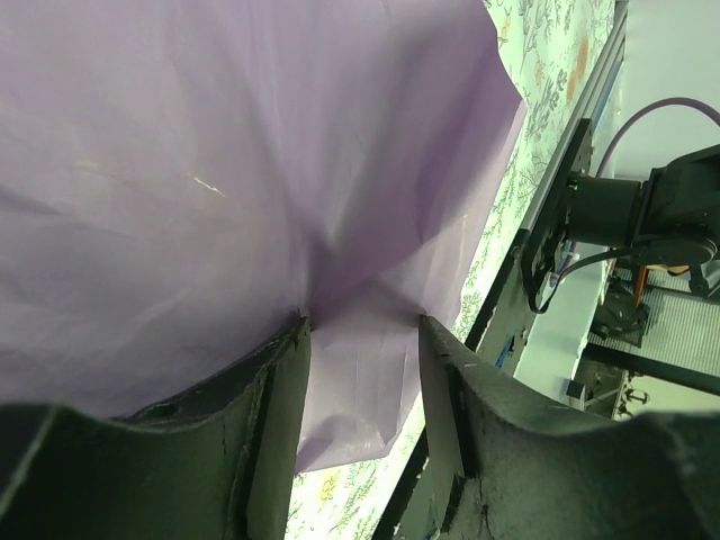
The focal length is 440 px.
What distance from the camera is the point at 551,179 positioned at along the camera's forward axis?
39.7 centimetres

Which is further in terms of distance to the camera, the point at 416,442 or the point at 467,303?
the point at 467,303

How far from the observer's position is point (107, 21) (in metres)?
0.084

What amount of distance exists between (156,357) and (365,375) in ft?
0.256

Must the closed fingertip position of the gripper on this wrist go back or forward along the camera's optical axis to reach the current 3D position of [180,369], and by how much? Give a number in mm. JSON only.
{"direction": "back", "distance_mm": 32}

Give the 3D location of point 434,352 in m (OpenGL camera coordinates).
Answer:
(0.017, -0.021, -0.112)

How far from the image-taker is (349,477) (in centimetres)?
20.6

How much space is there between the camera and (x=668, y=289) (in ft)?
12.820

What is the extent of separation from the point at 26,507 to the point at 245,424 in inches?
1.73

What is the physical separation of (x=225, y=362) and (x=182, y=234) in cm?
4.2

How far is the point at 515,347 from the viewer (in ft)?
1.281

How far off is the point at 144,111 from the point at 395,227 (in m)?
0.088

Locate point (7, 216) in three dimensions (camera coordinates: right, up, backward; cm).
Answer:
(-6.6, 1.0, -7.9)

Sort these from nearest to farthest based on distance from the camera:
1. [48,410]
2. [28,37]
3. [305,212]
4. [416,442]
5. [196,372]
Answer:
1. [48,410]
2. [28,37]
3. [196,372]
4. [305,212]
5. [416,442]

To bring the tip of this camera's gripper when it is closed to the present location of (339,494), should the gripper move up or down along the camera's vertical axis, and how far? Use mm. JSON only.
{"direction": "down", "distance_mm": 83}

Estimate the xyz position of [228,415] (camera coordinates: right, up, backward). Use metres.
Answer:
(-0.022, -0.023, -0.070)

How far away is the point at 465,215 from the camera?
6.60 inches

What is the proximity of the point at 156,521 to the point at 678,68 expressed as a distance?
0.729m

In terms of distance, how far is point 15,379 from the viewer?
8.6cm

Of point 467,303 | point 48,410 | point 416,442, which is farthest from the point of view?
point 467,303

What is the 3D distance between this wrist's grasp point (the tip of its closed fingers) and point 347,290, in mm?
15

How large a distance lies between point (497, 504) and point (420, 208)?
0.113 m

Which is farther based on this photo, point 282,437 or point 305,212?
point 305,212

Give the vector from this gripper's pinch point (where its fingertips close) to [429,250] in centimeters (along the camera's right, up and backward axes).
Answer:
(2.4, 2.7, -1.0)

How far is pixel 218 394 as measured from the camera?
0.275ft

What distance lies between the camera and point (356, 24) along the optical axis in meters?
0.142
